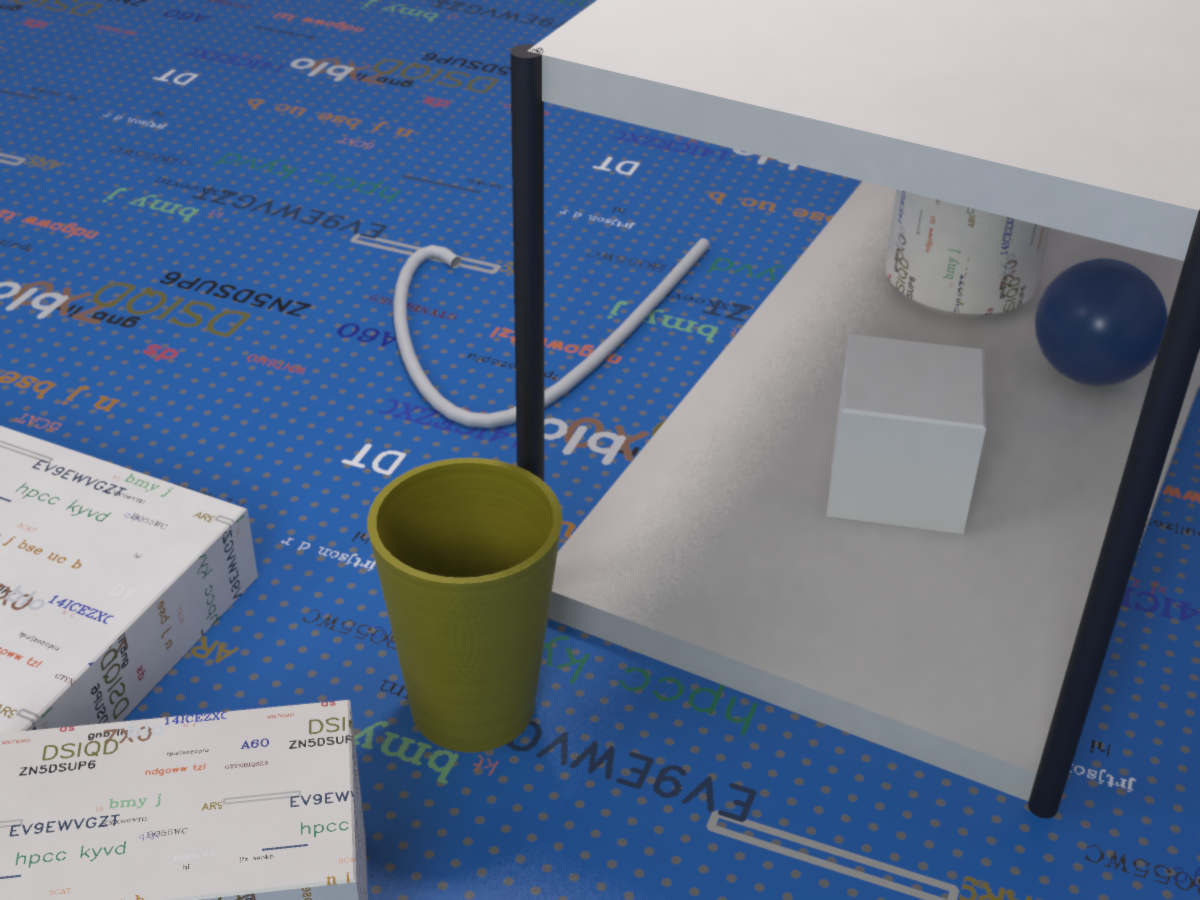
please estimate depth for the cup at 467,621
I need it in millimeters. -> Around 525 mm.
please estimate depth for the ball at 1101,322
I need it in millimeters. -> Around 704 mm.
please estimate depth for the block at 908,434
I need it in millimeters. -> Around 628 mm.
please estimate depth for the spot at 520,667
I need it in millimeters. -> Around 554 mm.
